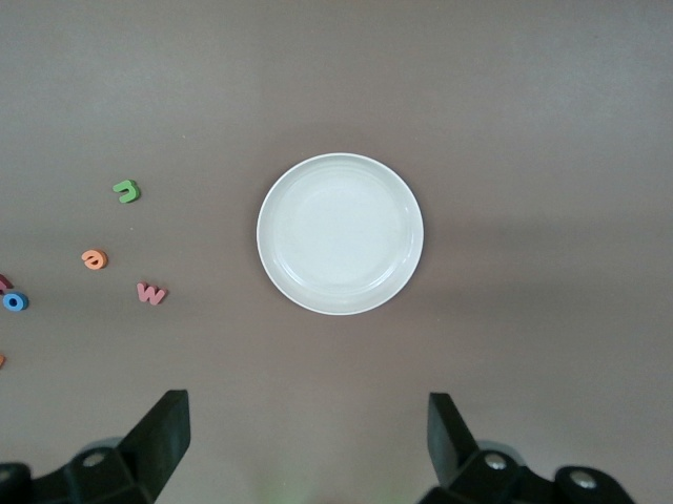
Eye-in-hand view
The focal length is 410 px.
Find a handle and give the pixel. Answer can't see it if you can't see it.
can't see it
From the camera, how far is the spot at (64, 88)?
Around 18.2 inches
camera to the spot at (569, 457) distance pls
Around 23.5 inches
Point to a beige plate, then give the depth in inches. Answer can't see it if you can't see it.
(340, 234), 19.8 inches
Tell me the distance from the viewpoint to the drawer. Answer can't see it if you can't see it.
can't see it
